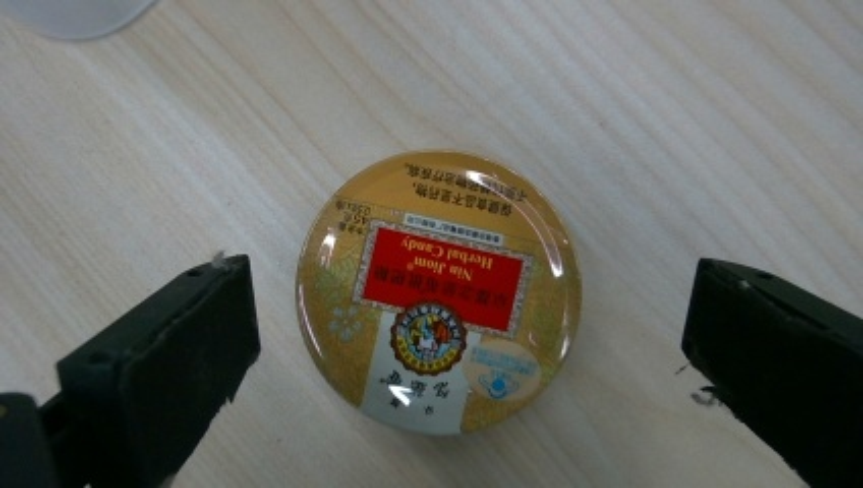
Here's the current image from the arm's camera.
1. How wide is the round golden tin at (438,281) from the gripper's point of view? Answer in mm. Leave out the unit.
72
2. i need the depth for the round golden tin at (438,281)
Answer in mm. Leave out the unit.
111
